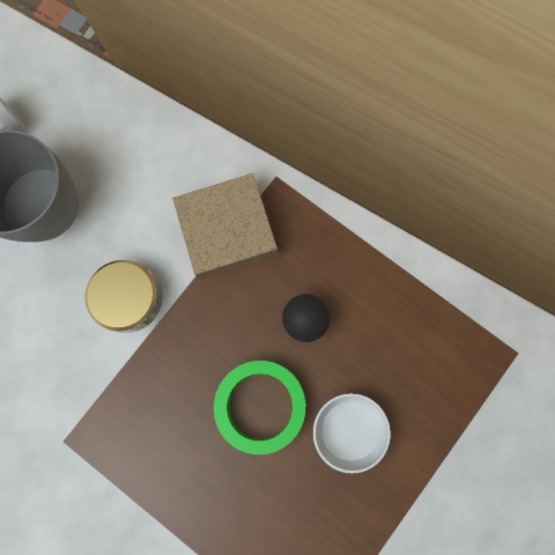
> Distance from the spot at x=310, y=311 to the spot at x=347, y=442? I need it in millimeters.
163
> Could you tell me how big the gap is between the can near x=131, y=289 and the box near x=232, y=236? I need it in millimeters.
48
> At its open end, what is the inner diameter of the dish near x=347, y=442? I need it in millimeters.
82
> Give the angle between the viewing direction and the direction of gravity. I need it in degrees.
10
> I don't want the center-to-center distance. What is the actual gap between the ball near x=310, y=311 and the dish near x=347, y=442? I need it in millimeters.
69
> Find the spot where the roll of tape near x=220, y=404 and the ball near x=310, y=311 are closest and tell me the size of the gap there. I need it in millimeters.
34
